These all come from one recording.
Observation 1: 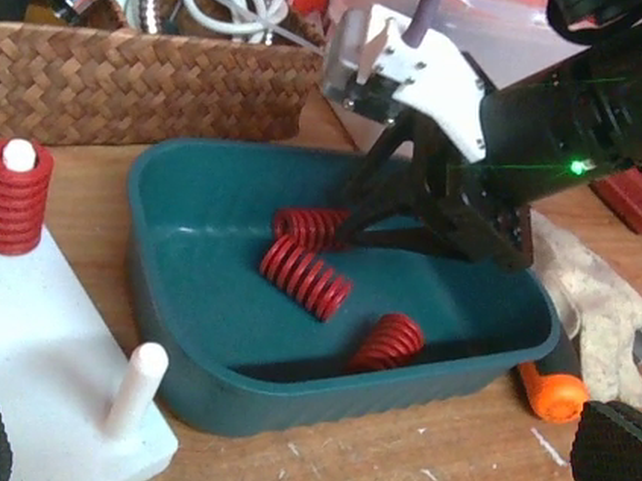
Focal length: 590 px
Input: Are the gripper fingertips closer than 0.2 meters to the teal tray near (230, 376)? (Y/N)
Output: Y
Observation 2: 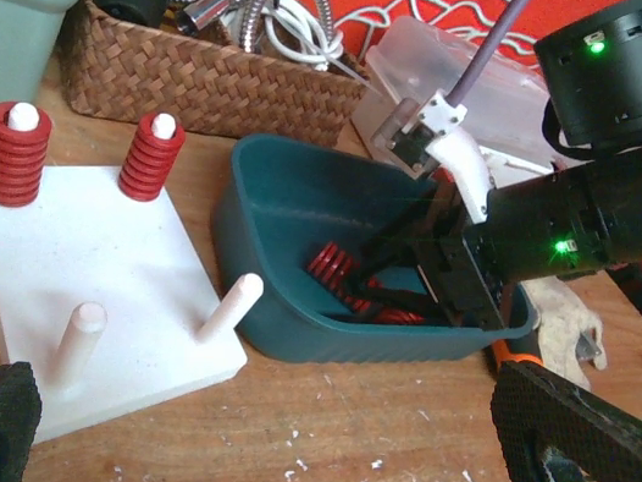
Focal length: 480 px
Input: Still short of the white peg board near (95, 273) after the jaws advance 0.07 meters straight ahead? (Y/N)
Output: Y
